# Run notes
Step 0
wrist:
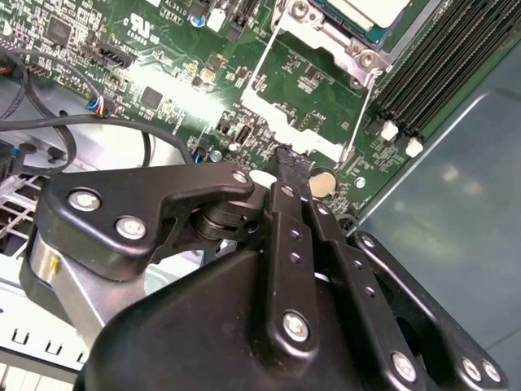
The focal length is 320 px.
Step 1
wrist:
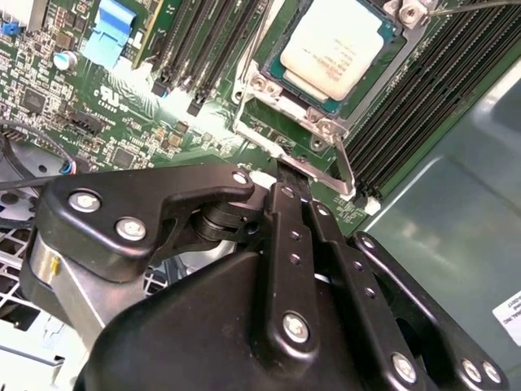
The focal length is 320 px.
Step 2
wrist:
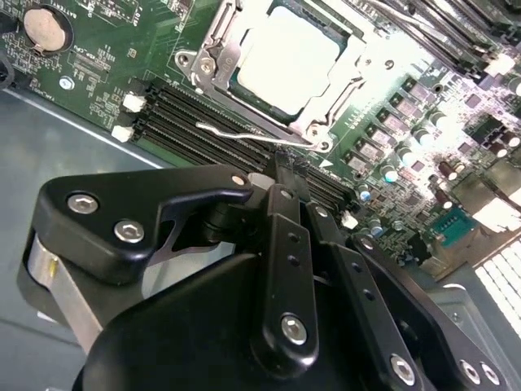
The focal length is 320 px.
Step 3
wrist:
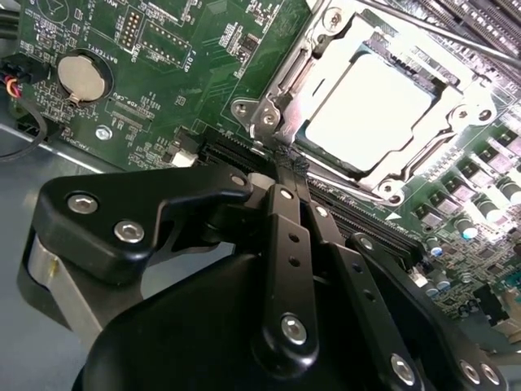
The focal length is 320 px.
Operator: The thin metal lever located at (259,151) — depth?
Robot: 158 mm
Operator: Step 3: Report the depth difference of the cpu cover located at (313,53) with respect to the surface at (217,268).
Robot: 47 mm
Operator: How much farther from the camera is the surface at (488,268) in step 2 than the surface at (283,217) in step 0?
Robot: 91 mm
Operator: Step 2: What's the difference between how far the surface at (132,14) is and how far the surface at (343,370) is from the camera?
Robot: 94 mm
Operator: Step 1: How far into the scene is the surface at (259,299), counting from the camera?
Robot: 70 mm
